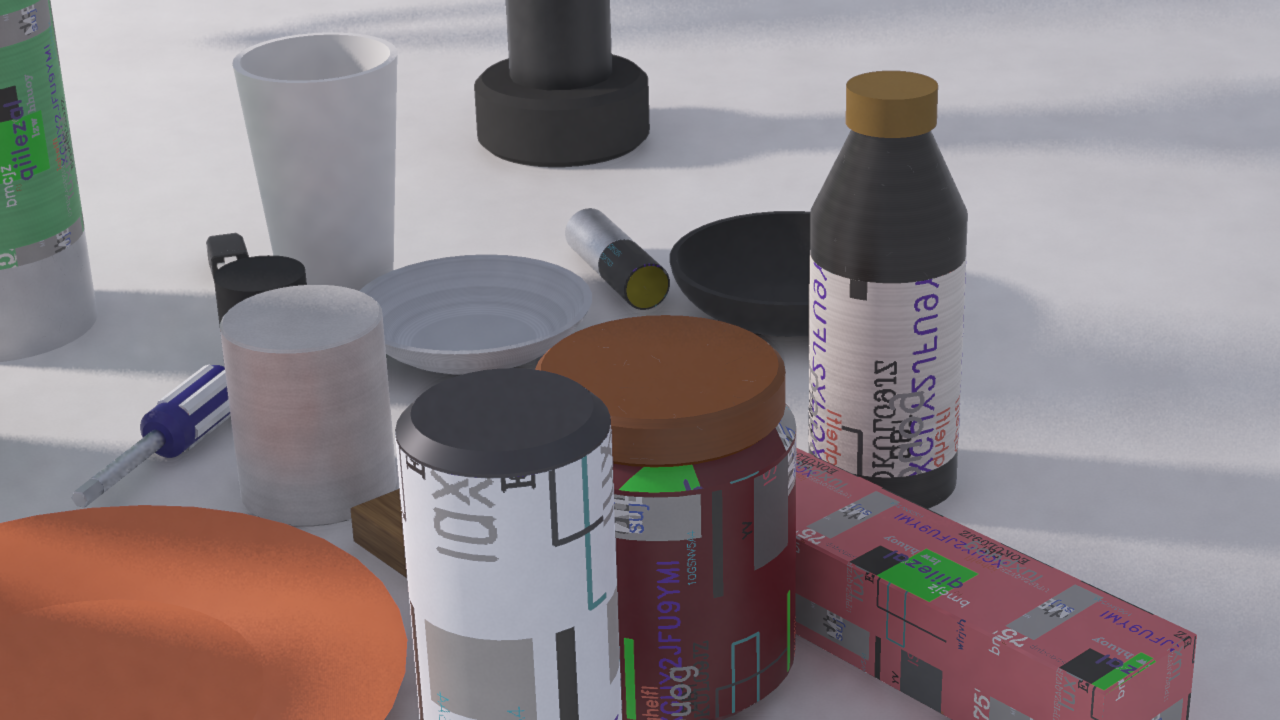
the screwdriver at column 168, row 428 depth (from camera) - 30.7in
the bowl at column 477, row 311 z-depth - 35.1in
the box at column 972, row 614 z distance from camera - 24.2in
